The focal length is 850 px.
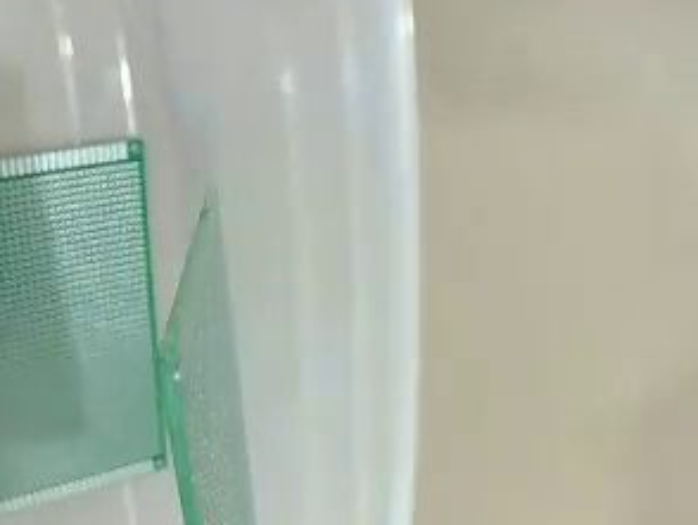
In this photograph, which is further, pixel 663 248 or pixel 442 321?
pixel 663 248

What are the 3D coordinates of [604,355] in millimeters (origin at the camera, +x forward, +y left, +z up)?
(442, -137, -46)

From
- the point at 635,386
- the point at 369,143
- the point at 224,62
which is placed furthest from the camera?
the point at 635,386

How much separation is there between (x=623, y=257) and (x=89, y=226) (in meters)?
0.28

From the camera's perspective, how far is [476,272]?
0.37 meters

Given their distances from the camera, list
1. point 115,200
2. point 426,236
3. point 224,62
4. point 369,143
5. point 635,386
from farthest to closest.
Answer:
point 635,386 > point 426,236 > point 115,200 > point 224,62 > point 369,143

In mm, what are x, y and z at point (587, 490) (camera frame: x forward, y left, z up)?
(472, -141, -127)

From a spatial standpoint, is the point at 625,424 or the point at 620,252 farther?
the point at 625,424

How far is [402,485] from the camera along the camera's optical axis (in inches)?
8.90

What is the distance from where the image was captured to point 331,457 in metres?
0.24

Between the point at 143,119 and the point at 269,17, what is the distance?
0.213ft

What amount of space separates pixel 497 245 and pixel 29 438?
21.1 centimetres

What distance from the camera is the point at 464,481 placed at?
1.323ft

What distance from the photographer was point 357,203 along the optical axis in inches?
8.21

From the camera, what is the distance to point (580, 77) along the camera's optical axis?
0.38 metres

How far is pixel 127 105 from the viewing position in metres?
0.26

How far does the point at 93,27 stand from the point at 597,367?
0.31 meters

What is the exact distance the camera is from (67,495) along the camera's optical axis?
0.28 m

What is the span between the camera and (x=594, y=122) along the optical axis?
1.274 ft

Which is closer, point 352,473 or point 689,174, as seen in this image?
point 352,473

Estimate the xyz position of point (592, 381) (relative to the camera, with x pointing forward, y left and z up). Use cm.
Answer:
(44.1, -13.0, -6.0)

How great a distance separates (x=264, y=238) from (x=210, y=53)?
0.185 feet

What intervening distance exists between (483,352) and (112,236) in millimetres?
187
